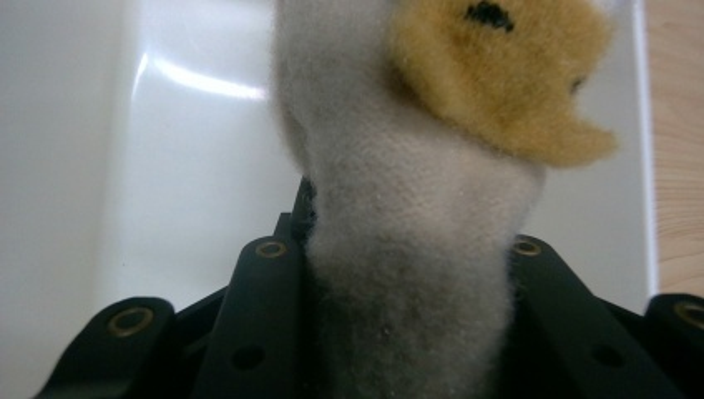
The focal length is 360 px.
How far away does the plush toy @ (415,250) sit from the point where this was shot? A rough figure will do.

Around 6 centimeters

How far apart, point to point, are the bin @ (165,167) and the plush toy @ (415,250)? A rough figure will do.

Around 15 centimeters

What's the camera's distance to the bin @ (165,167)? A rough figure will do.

Around 17 centimeters

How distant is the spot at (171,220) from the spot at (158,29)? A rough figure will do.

Around 9 centimeters

